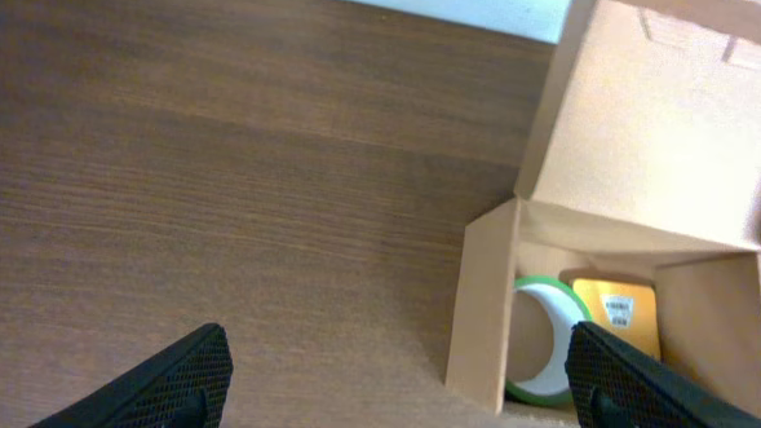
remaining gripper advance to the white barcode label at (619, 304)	21.1cm
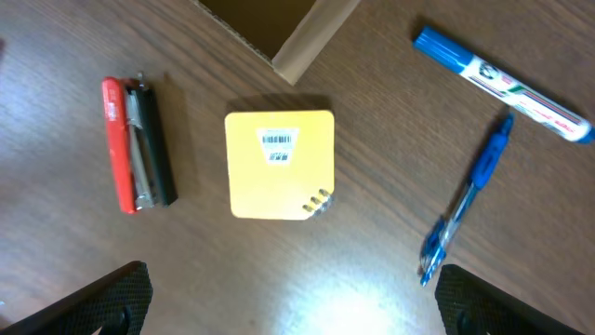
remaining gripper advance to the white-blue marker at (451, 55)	14.1cm
